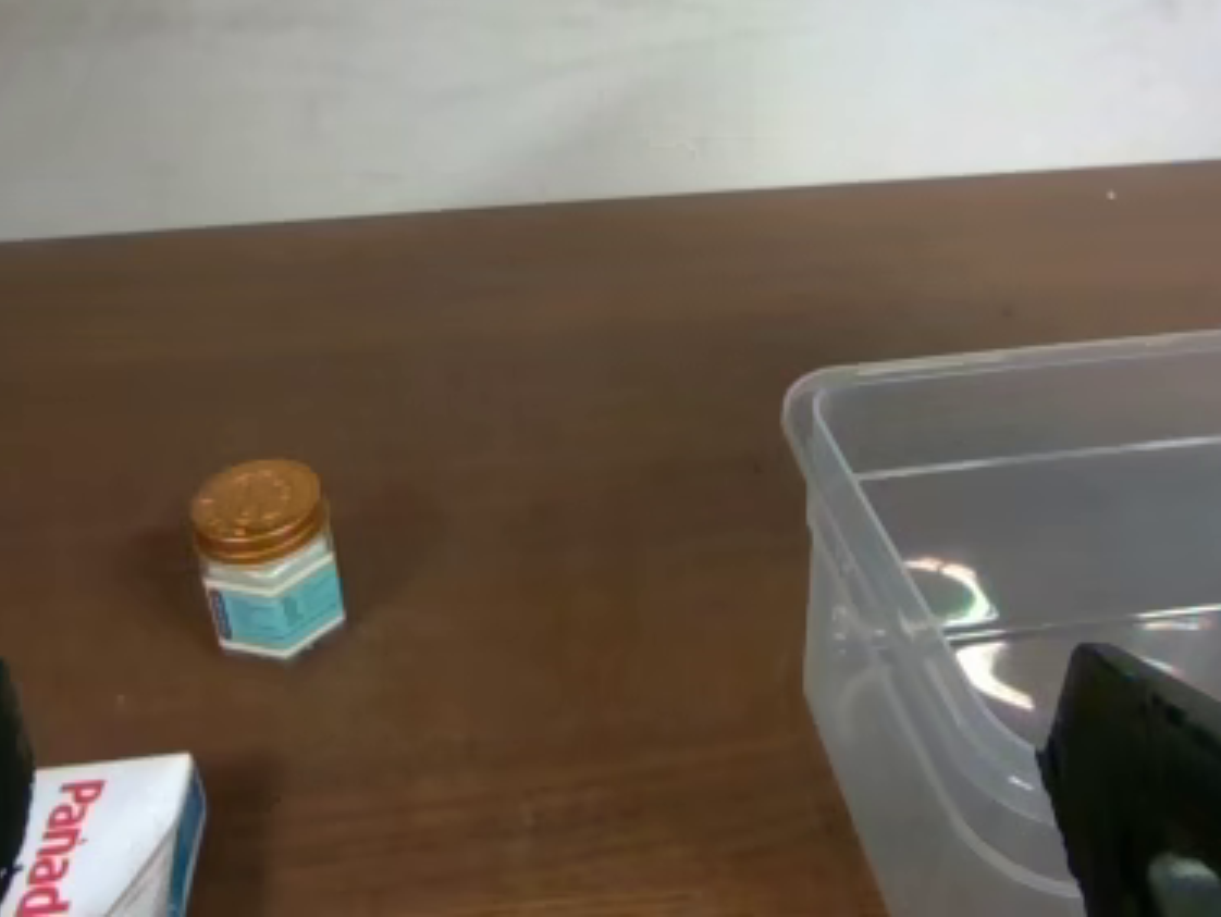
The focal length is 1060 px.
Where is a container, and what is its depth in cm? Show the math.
Position in the image: (259, 510)
Edge pixels: (250, 461), (282, 658)
Span in the image = sqrt((282 - 250)^2 + (658 - 461)^2) = 200 px
Real span: about 6.0 cm
Distance from the camera = focal length * real span / span in the image = 1060 * 6.0 / 200 = 31.8 cm
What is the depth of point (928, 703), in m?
0.192
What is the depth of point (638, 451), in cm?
41.3
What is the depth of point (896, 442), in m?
0.279
